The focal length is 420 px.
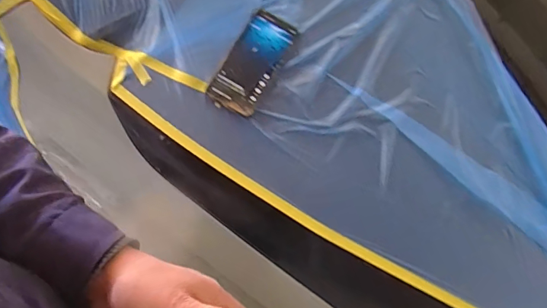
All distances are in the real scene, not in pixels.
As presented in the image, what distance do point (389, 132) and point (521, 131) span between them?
223 millimetres

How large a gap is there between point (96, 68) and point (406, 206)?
50.6 cm

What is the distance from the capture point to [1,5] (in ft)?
1.951

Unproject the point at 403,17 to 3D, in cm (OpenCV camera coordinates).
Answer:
(20.6, -21.7, 66.8)

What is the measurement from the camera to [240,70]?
0.606m

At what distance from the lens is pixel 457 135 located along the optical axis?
2.128ft

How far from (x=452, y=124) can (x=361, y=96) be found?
0.152 metres

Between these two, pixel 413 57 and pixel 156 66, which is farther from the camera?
pixel 413 57

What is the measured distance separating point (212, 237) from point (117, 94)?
0.299 meters

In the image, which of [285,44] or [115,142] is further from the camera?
[115,142]

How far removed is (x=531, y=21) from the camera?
1884 mm

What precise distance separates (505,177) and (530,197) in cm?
4.5

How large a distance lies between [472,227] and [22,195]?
56.9cm

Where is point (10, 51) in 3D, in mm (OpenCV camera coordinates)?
(-401, -156, 633)

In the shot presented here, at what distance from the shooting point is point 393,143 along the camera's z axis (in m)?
0.622

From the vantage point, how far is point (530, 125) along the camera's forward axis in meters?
0.670

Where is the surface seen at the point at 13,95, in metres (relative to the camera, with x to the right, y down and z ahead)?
(-0.427, -0.097, 0.680)

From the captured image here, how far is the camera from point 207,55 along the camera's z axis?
60.7 centimetres

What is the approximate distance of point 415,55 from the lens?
66.6cm

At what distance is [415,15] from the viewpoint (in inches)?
26.57
